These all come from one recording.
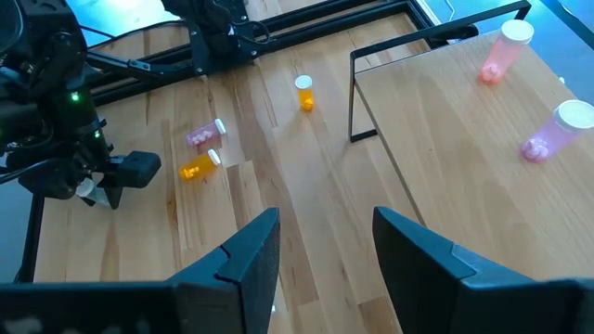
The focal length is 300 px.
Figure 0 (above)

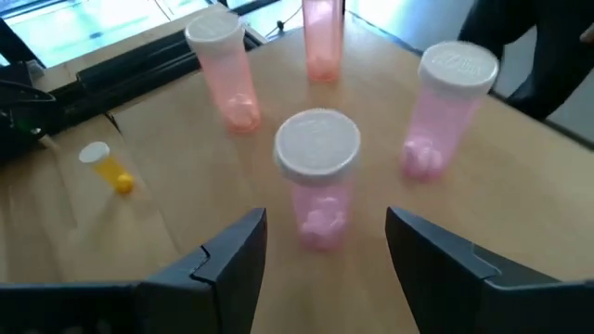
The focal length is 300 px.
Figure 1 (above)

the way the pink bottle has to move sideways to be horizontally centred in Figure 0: left.
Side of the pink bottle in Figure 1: right.
